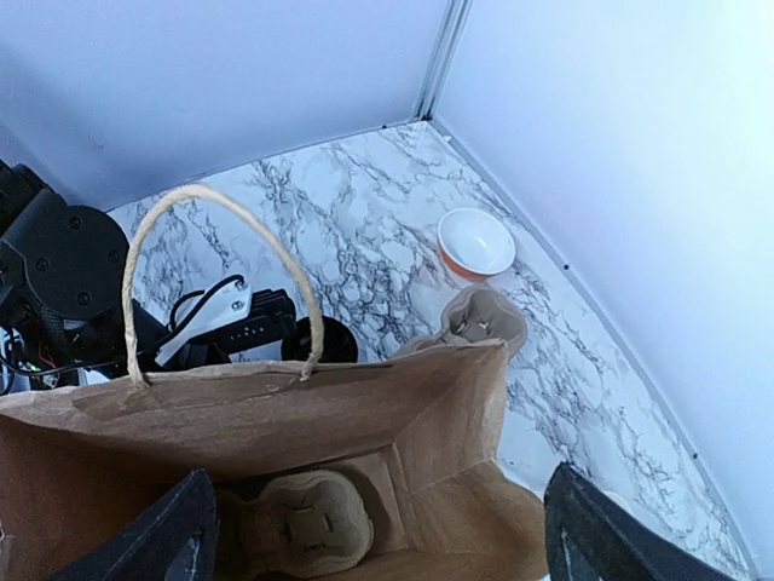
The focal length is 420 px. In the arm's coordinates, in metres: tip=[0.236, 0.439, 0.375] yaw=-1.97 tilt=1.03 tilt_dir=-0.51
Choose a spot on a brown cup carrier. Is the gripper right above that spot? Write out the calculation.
Brown cup carrier: at (307, 527)
Going straight down, the gripper lands at: (316, 519)
Error right in the image ≈ -0.010 m
Error up in the image ≈ -0.009 m
Image right, in the arm's axes = (cos(yaw), sin(yaw)) = (cos(-1.97), sin(-1.97)) = (-0.389, -0.921)
Image up, in the arm's axes = (-sin(yaw), cos(yaw)) = (0.921, -0.389)
Move = error right · image right + error up · image up = -0.010 · (-0.389, -0.921) + (-0.009) · (0.921, -0.389) = (-0.004, 0.013) m
Goal = tip + move = (0.236, 0.439) + (-0.004, 0.013) = (0.232, 0.452) m
Distance to move = √((-0.004)² + 0.013²) = 0.014 m
Lined up (within 0.02 m)? 0.014 < 0.02, so yes
